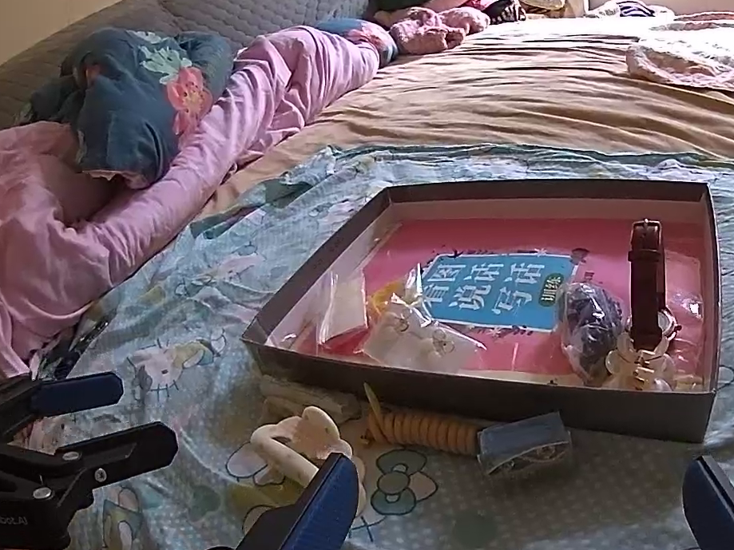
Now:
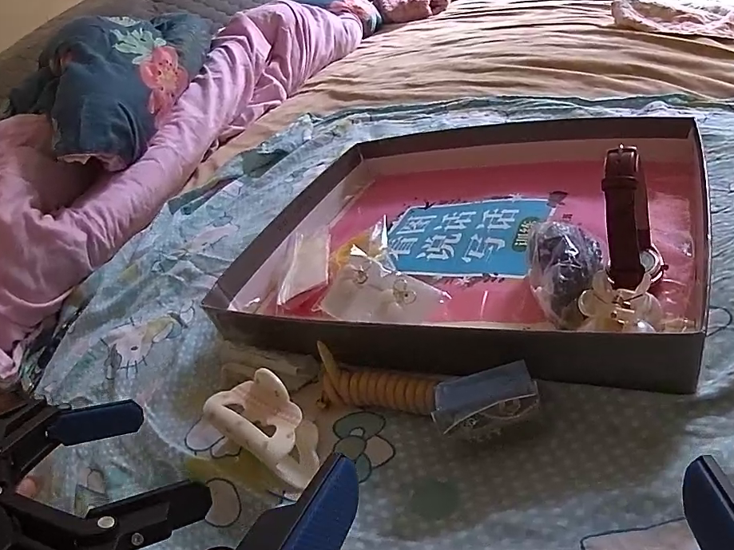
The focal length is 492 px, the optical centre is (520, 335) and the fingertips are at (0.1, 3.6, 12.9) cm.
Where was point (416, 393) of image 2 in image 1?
[458, 435]
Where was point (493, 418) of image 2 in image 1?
[530, 461]
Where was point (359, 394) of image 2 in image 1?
[402, 434]
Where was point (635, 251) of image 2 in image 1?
[654, 315]
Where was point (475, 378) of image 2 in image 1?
[516, 426]
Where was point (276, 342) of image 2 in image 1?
[319, 379]
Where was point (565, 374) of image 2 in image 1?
[591, 424]
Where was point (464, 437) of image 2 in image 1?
[503, 477]
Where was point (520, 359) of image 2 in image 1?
[555, 411]
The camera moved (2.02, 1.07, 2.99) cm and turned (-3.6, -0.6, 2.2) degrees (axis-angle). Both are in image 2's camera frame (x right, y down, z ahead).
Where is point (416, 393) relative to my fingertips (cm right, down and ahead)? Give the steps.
Same point in image 1: (458, 435)
Lens distortion: small
With the camera's turn undone = (458, 435) rotated by (3.6, 0.6, -2.2) degrees = (467, 405)
Disparity in x = 467 − 416 = 51 px
Pixels from centre = 467 − 520 = -53 px
Depth = (focal length × move right − pixels from centre × move ahead) / disparity = (492 × 2.02 − (-53) × 2.99) / 51 = (993.84 − (-158.47)) / 51 = 1152.31 / 51 = 22.6 cm
Right of the camera = (x − centre x) × depth / focal length = (416 − 520) × 22.6 / 492 = -4.8 cm
Down from the camera = (y − centre y) × depth / focal length = (393 − 335) × 22.6 / 492 = 2.7 cm
Offset = (right, down, depth) − fingertips = (-4.8, 2.7, 22.6) − (0.1, 3.6, 12.9) = (-4.9, -0.9, 9.7) cm
If I closed now, would that point be between the fingertips? no
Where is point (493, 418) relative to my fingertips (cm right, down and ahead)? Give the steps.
Same point in image 1: (530, 461)
Lens distortion: small
With the camera's turn undone = (530, 461) rotated by (3.6, 0.6, -2.2) degrees = (539, 428)
Disparity in x = 539 − 493 = 46 px
Pixels from centre = 539 − 520 = 19 px
Depth = (focal length × move right − pixels from centre × move ahead) / disparity = (492 × 2.02 − 19 × 2.99) / 46 = (993.84 − 56.81) / 46 = 937.03 / 46 = 20.4 cm
Right of the camera = (x − centre x) × depth / focal length = (493 − 520) × 20.4 / 492 = -1.1 cm
Down from the camera = (y − centre y) × depth / focal length = (418 − 335) × 20.4 / 492 = 3.4 cm
Offset = (right, down, depth) − fingertips = (-1.1, 3.4, 20.4) − (0.1, 3.6, 12.9) = (-1.2, -0.2, 7.5) cm
If I closed now, would that point be between the fingertips? no
